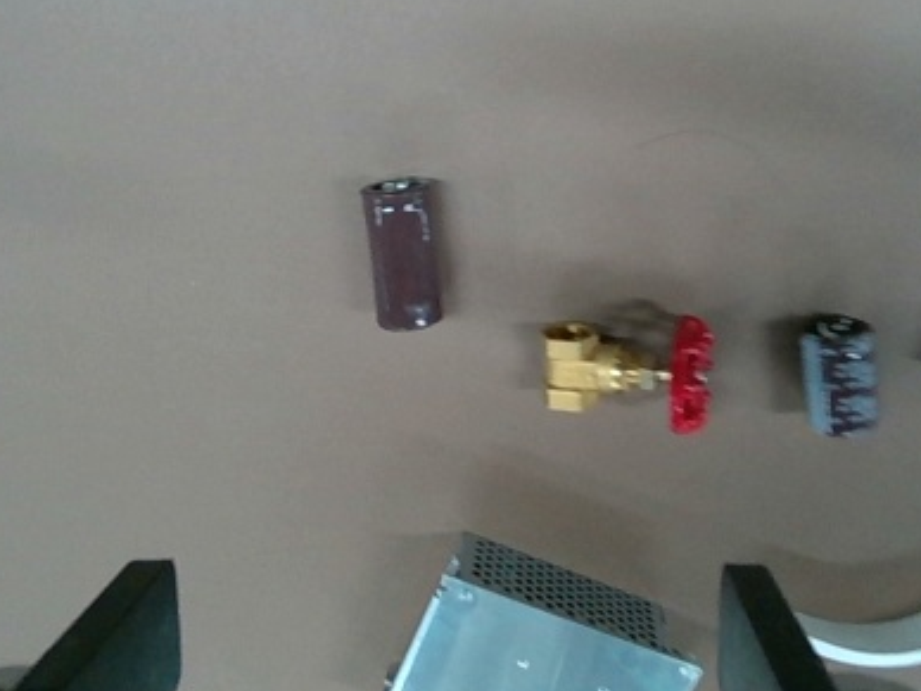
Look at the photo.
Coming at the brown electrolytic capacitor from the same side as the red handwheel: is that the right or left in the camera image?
Right

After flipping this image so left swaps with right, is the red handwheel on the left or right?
Left

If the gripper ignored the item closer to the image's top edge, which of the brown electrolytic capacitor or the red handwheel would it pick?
The red handwheel

